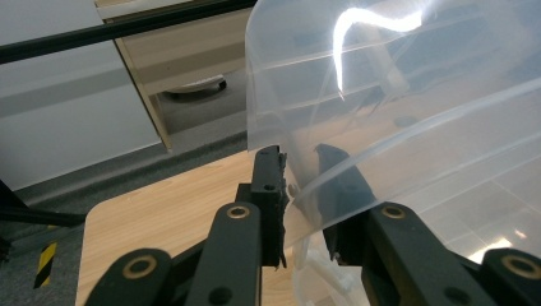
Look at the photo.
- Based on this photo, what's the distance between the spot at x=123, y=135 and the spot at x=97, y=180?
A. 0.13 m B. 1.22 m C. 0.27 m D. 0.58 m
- C
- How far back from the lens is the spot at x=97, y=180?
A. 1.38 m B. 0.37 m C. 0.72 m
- A
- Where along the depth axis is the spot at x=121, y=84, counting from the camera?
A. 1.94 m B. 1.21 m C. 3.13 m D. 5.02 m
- B
